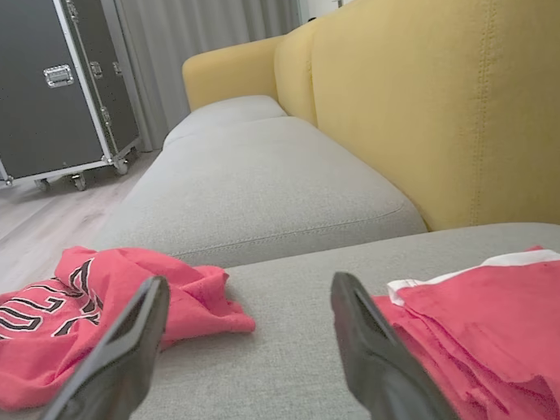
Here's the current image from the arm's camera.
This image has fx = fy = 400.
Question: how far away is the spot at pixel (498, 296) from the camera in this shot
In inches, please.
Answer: Roughly 9.9 inches.

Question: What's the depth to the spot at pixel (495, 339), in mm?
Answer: About 207 millimetres from the camera.

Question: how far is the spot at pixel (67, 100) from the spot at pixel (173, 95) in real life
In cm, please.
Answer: About 121.1 centimetres apart.

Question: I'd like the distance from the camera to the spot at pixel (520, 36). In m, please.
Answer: About 0.499 metres.

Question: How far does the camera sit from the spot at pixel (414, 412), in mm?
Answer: It's roughly 69 millimetres from the lens.

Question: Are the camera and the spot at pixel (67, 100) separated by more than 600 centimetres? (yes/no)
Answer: No.

